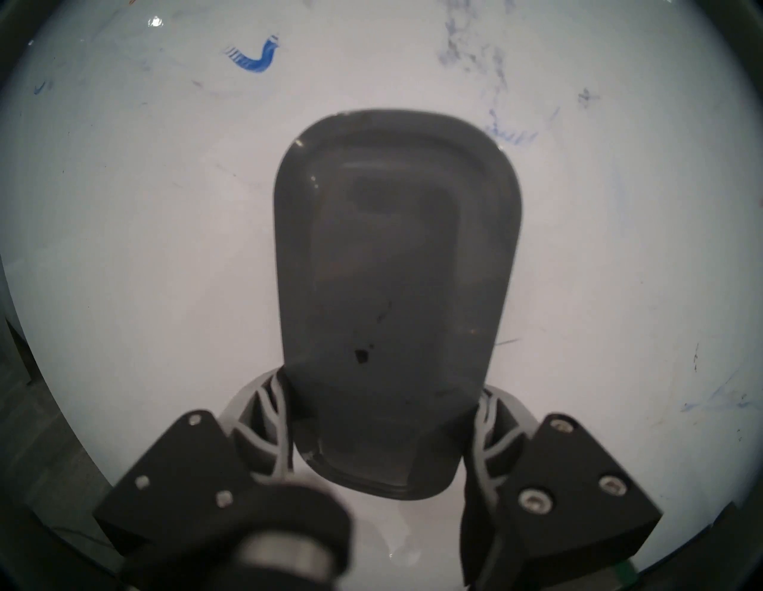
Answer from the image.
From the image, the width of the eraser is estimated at 6.3 cm.
